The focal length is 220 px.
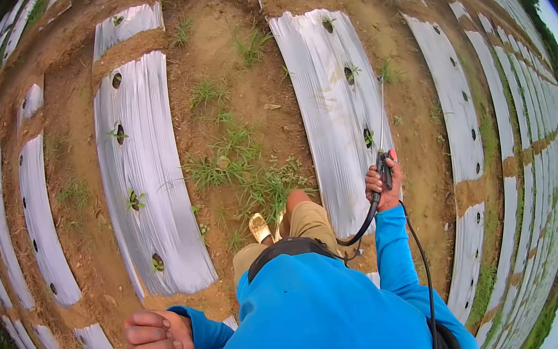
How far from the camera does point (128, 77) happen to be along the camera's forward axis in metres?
1.065

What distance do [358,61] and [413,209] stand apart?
4.052 ft

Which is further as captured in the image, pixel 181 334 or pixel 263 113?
pixel 263 113

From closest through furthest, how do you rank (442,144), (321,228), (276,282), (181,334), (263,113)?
(181,334)
(276,282)
(321,228)
(263,113)
(442,144)

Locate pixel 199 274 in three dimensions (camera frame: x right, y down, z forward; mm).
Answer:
(-469, 579, 1128)

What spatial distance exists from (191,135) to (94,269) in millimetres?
1374

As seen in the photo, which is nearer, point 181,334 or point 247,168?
point 181,334

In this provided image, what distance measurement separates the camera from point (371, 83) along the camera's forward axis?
4.193ft

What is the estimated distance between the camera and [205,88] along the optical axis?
1.277 meters

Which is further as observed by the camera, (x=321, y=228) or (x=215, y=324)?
(x=321, y=228)

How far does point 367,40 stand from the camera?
57.87 inches

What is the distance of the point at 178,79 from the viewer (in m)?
1.267

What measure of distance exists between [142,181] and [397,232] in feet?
3.995

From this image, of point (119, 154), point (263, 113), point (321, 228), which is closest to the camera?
point (321, 228)

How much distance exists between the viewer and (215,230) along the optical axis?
1.282m

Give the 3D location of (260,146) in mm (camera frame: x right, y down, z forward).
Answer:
(-112, -177, 1346)

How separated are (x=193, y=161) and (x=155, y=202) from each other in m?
0.341

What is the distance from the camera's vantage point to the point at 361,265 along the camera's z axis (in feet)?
4.257

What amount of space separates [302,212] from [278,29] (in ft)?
4.070

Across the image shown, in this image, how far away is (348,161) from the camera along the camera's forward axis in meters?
1.247

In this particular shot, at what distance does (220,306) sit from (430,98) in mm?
2379

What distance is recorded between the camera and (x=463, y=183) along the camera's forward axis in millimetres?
1540

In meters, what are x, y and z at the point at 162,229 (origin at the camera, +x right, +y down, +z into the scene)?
(-0.655, 0.298, 1.075)
